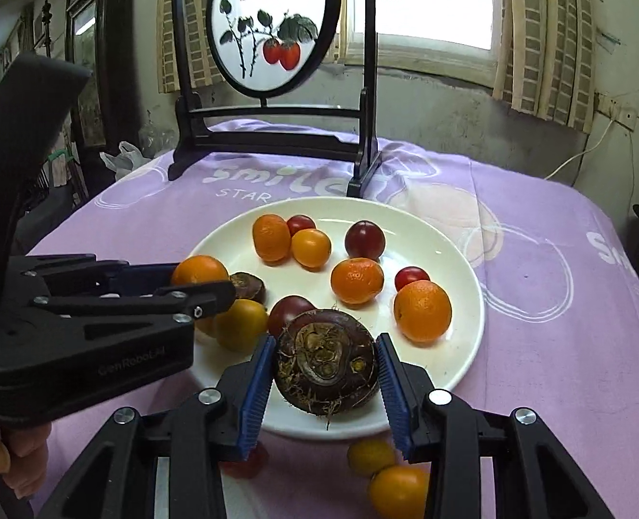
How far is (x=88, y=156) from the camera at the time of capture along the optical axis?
128.2 cm

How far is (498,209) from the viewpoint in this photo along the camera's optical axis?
0.344m

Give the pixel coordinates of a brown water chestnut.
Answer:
(327, 364)

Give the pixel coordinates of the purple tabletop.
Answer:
(541, 275)

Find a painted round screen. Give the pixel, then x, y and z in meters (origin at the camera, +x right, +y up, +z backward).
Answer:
(272, 20), at (-0.069, 0.336, -0.313)

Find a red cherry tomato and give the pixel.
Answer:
[244, 464]

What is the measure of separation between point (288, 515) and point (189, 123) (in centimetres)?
58.7

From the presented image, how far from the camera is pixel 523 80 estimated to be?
0.509 meters

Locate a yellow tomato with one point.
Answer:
[371,456]

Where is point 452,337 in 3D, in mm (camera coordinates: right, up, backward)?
(102, -60, -206)

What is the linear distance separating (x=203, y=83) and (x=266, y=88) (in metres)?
0.815

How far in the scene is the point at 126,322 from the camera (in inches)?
3.10

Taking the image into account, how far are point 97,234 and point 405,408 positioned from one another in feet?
1.478

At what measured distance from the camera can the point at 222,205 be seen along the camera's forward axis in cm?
37.7

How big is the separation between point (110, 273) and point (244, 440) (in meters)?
0.124

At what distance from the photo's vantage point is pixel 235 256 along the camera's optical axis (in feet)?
0.947

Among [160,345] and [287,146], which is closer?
[160,345]

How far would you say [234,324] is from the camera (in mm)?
194

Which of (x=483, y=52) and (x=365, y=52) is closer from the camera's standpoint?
(x=365, y=52)

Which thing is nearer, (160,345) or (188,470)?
(188,470)

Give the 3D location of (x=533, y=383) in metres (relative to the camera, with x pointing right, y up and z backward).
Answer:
(0.168, -0.097, -0.172)

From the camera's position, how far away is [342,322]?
11.5cm
